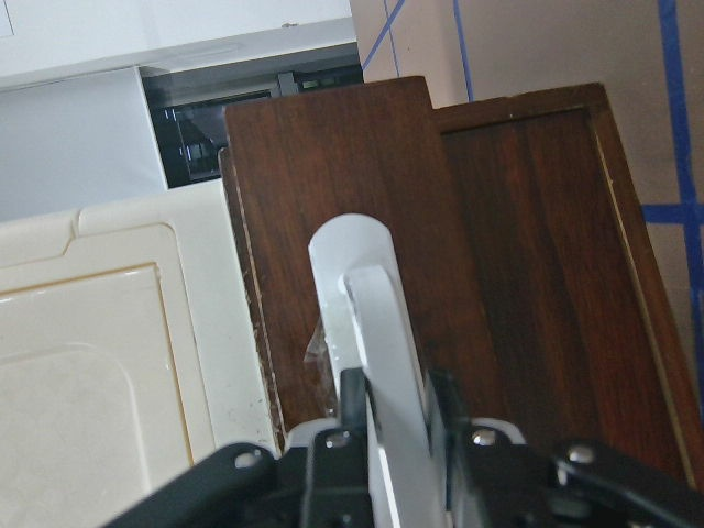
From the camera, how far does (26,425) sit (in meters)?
0.239

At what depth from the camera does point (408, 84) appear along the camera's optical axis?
0.200 m

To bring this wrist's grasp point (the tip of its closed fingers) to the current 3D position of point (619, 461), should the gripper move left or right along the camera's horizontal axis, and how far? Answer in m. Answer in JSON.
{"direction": "right", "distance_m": 0.039}

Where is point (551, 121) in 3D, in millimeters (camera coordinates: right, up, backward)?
(98, 72, -265)

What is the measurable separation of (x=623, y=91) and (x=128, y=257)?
258 mm

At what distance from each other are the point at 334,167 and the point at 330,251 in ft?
0.107

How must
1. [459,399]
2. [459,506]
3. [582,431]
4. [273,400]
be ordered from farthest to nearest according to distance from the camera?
[582,431] > [273,400] > [459,399] > [459,506]

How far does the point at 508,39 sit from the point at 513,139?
0.137 meters

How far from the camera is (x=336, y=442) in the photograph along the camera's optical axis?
4.25 inches

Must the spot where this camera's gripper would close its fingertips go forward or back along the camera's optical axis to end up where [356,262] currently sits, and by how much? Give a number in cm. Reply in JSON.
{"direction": "forward", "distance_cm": 2.6}

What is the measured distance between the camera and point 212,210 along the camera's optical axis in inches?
10.04

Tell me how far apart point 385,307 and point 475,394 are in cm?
6.0

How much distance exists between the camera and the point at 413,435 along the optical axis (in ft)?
0.484

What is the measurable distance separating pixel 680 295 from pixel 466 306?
4.98 inches

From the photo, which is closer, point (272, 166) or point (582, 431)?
point (272, 166)

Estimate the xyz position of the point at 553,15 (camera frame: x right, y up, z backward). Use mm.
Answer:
(113, 144, -301)

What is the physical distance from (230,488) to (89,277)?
0.624 feet

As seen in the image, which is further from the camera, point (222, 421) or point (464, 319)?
point (222, 421)

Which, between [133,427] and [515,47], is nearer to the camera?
[133,427]

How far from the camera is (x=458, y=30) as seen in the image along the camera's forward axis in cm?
44.3

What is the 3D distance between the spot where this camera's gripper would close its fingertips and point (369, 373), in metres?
0.013

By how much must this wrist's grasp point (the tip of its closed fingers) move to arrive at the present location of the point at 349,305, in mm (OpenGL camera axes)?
(-15, 25, -4)

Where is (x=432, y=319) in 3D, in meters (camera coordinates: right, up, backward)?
(0.027, -0.022, -0.192)

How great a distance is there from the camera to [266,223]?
191 millimetres

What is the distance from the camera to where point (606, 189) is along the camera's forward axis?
263mm

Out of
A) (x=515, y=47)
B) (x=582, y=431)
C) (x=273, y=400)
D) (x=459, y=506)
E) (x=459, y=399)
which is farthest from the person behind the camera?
(x=515, y=47)

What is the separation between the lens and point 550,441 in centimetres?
24.7
